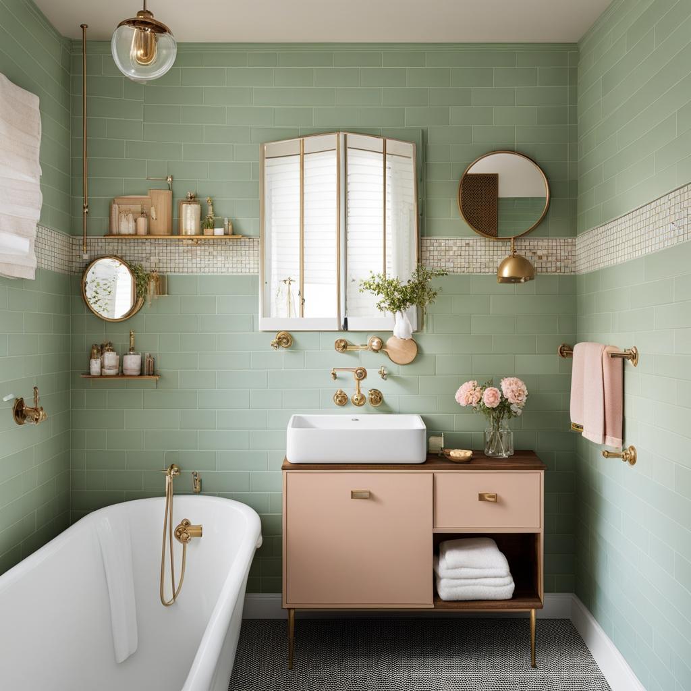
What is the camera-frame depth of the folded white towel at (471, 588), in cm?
243.2
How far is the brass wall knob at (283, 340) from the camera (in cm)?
280.7
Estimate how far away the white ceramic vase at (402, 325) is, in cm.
268.4
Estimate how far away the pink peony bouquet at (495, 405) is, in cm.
266.6
